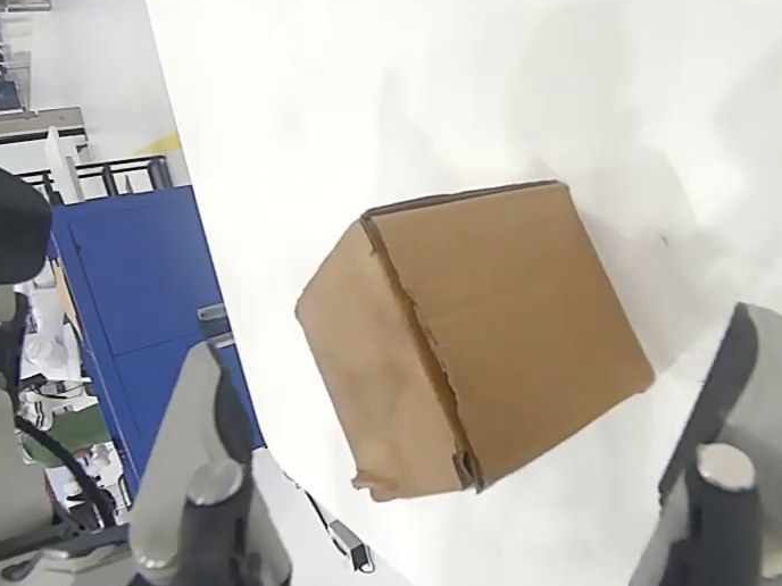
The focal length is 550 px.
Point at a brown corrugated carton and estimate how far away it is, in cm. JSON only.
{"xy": [469, 334], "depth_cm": 15.6}
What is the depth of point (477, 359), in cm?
15.5
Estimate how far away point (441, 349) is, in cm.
15.1
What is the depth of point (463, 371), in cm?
15.2
